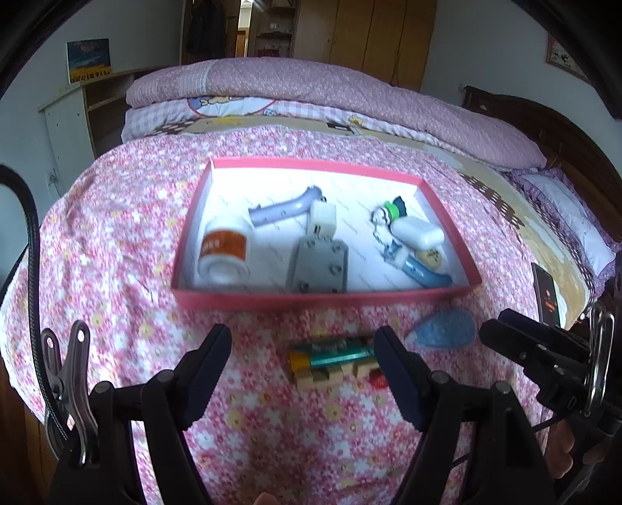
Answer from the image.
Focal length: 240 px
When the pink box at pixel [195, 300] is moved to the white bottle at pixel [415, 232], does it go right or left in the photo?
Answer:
right
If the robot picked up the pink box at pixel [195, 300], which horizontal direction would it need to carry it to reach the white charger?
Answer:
right
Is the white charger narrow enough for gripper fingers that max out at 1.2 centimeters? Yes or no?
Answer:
No
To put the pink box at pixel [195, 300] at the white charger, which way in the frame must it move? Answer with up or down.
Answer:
up
